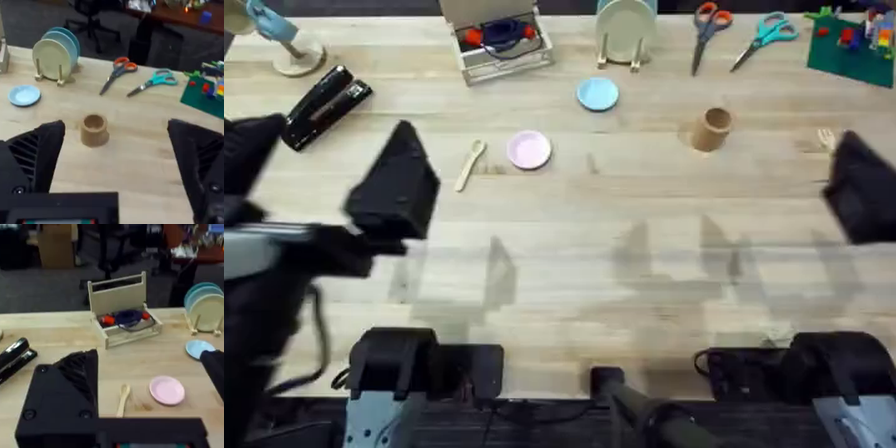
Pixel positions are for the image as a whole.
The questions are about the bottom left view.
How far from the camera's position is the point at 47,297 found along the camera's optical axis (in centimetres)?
240.1

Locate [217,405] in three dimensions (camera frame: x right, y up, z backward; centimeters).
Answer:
(23.3, -15.3, -51.3)

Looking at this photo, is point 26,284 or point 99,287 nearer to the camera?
point 99,287

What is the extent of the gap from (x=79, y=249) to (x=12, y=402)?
6.524 ft

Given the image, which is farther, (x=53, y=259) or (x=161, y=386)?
(x=53, y=259)

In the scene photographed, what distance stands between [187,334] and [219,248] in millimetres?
1156

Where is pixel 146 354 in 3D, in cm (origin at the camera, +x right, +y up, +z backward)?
(9.4, -5.2, -62.6)

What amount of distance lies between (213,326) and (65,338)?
44.1 centimetres

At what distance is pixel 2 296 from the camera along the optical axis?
239.8 cm

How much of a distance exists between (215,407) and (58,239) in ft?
9.055

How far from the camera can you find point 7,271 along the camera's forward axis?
2872 millimetres

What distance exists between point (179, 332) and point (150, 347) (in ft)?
0.396

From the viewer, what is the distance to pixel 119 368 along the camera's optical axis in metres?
0.586

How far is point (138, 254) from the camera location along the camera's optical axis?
223.8 cm

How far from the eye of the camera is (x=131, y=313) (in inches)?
26.87

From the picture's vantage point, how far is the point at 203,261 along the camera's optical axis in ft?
4.783

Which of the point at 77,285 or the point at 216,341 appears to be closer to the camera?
the point at 216,341

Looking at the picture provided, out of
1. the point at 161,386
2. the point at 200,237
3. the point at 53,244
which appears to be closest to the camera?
the point at 161,386

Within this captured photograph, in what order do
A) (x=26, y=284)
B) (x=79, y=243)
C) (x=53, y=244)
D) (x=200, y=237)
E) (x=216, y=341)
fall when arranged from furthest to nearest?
(x=53, y=244), (x=26, y=284), (x=79, y=243), (x=200, y=237), (x=216, y=341)

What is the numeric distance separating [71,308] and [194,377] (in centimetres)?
183.0

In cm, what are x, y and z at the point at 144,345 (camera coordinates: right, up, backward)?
(9.3, -2.6, -65.7)

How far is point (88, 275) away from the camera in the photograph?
282.6cm

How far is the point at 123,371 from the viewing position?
58.1 cm
